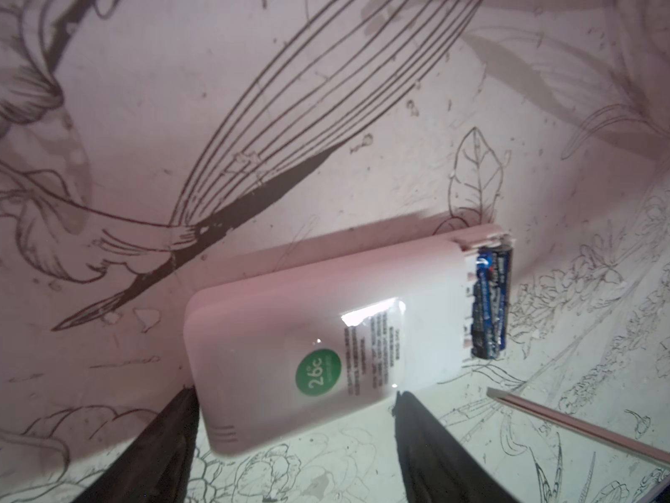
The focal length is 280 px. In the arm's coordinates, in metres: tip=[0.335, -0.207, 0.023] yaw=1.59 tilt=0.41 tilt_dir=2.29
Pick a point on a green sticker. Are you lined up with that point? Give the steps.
Green sticker: at (320, 366)
Where the gripper would land: (292, 410)
Gap right in the image ~ 0.008 m
Gap up in the image ~ 0.016 m
Image right, in the arm's axes = (cos(yaw), sin(yaw)) = (cos(1.59), sin(1.59)) = (-0.019, 1.000)
Image up, in the arm's axes = (-sin(yaw), cos(yaw)) = (-1.000, -0.019)
Move = gap right * image right + gap up * image up = 0.008 * (-0.019, 1.000) + 0.016 * (-1.000, -0.019) = (-0.016, 0.008) m
New position = tip + move = (0.335, -0.207) + (-0.016, 0.008) = (0.319, -0.199) m
Length of the move = sqrt((-0.016)**2 + 0.008**2) = 0.018 m
Lined up (within 0.02 m)? 0.018 < 0.02, so yes
